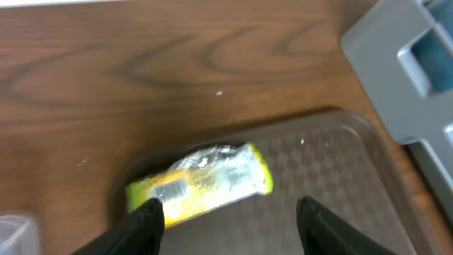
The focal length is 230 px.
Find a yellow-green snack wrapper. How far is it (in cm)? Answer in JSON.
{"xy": [202, 185], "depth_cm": 20.3}
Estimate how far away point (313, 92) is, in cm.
29.4
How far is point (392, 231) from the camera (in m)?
0.247
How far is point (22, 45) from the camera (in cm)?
23.7
